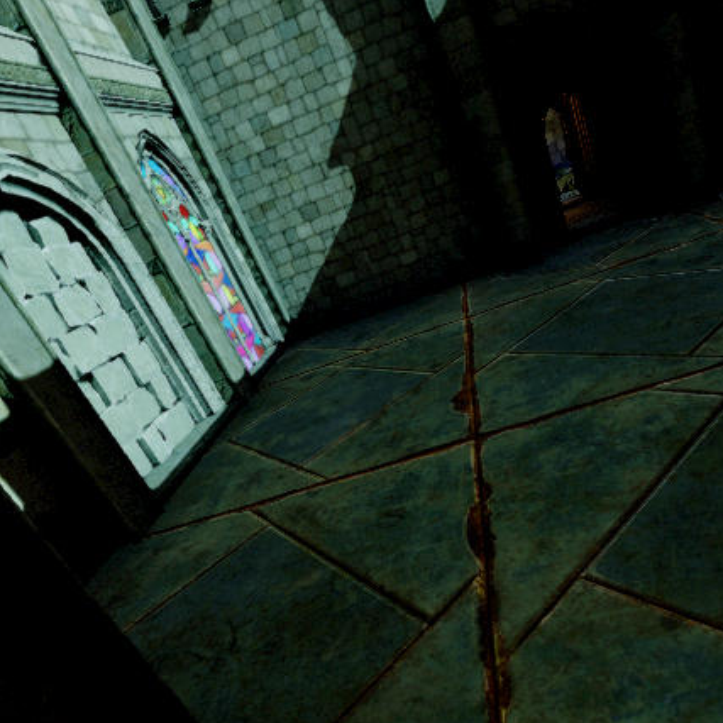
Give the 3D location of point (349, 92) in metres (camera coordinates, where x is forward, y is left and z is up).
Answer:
(10.69, 0.14, 4.97)

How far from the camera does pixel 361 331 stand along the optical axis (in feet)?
35.3

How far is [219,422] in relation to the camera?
28.1ft

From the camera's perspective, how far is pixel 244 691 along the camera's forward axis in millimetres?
3412

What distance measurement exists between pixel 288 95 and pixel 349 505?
8.75 metres

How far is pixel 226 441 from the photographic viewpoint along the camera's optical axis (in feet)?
26.2

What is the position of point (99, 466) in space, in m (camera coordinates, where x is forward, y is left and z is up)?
(6.00, 2.69, -1.13)

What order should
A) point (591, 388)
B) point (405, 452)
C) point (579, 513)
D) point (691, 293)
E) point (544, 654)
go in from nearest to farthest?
point (544, 654) → point (579, 513) → point (591, 388) → point (405, 452) → point (691, 293)

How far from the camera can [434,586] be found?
11.5 ft

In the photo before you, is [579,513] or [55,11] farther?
[55,11]

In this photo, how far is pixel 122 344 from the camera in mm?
8067

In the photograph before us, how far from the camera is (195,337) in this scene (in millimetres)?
8937

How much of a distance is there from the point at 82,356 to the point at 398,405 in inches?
159

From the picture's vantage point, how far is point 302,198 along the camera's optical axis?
11444 millimetres

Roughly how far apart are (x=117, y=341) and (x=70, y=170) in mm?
2268

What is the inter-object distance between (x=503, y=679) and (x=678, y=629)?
37.0 inches

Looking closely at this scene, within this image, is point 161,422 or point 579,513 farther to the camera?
point 161,422

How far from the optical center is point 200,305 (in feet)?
29.5

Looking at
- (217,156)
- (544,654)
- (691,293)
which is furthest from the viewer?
(217,156)

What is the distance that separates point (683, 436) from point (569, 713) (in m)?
2.35

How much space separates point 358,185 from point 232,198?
253 centimetres

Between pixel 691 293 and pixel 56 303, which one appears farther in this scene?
pixel 56 303

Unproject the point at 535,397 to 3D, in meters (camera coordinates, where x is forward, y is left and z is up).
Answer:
(5.37, -1.81, -0.38)
